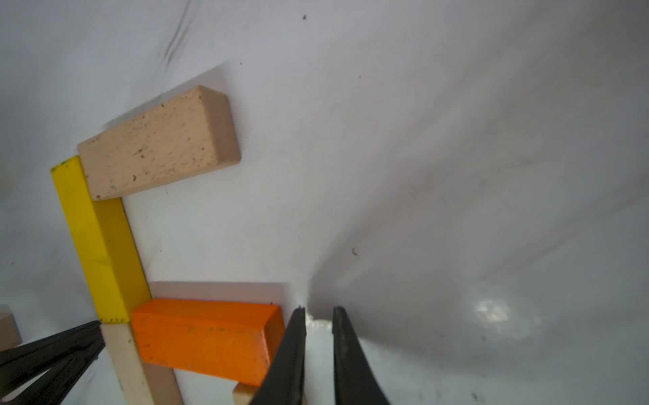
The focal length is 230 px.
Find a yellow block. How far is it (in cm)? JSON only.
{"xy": [98, 222], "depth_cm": 12.1}
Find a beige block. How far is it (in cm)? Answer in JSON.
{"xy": [176, 142], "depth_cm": 9.3}
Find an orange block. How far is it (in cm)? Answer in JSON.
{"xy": [213, 338], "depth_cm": 10.6}
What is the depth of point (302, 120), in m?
0.088
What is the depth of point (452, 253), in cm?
7.9
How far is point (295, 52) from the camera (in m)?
0.084
